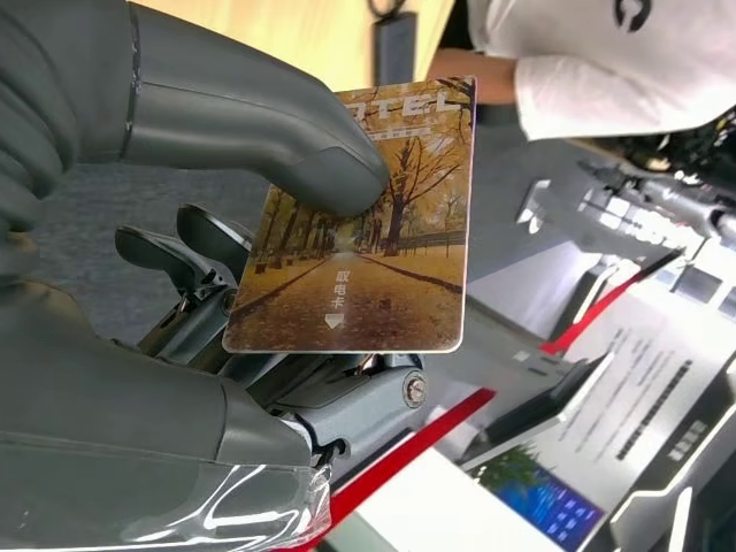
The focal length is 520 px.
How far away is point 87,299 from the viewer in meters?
1.32

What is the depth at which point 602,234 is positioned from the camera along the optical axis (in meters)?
3.53

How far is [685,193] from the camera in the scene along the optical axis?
70.66 inches

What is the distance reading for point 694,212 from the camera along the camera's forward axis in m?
1.78

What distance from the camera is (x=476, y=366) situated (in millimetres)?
1390

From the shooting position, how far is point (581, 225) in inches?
141.79

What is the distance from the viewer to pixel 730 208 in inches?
69.46

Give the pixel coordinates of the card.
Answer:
[366, 231]

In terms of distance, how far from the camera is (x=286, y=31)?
413 millimetres
